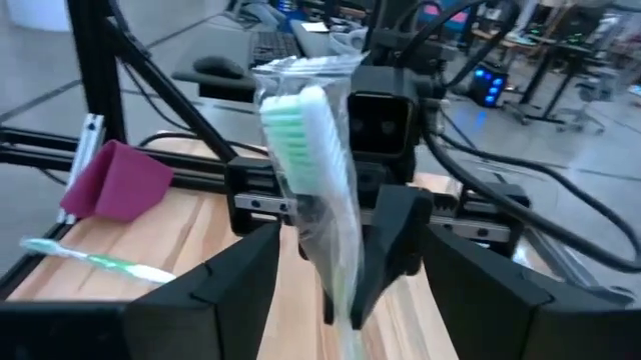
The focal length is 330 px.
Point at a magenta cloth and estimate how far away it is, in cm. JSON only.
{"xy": [121, 185], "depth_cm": 42.8}
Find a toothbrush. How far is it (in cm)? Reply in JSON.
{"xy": [45, 246], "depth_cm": 37.4}
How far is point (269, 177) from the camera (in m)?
0.21
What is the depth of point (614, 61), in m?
4.49
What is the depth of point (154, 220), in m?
0.46
